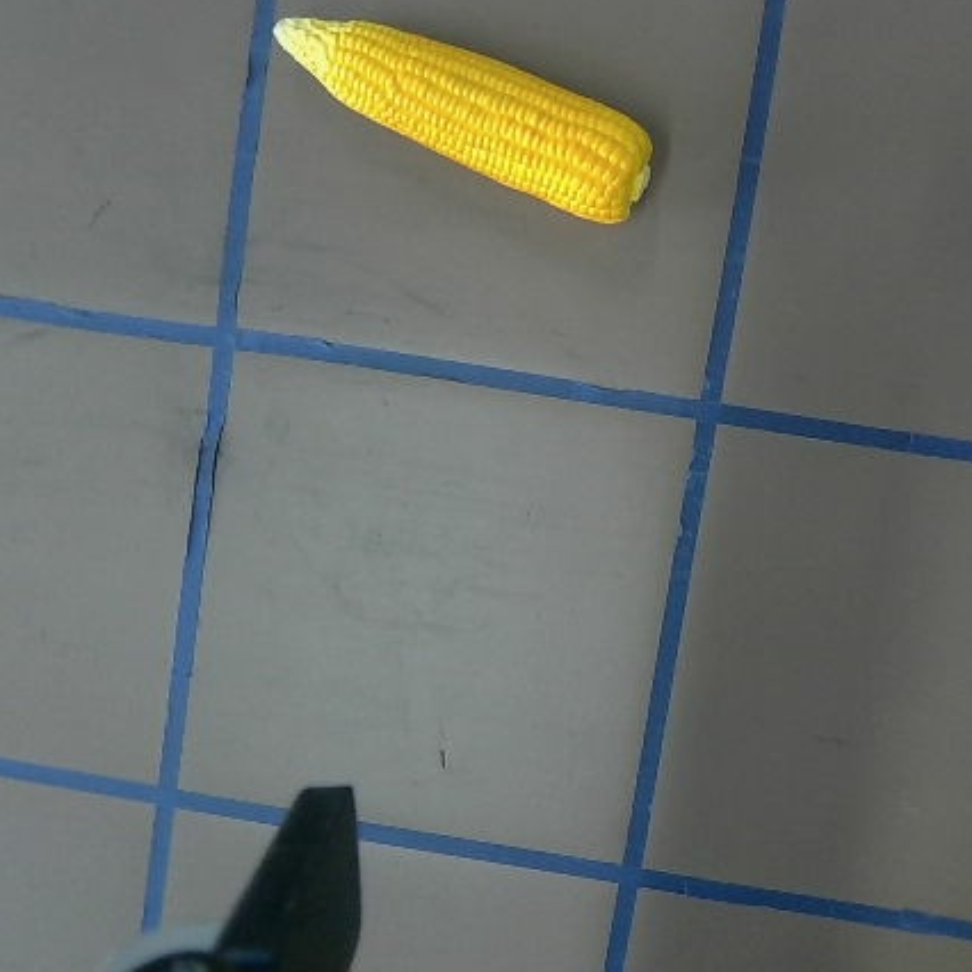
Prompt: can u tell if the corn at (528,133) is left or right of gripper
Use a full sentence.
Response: Horizontally, the corn at (528,133) is offset from the gripper to the left.

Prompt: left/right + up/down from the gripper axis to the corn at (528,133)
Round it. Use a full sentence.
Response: The alignment correction needed for the corn at (528,133) in the end effector's frame is 4 cm left and 15 cm up.

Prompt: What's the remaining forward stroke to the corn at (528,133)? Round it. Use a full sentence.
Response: Depth-wise, along the approach, the corn at (528,133) lies in front of the fingers by 31 cm.

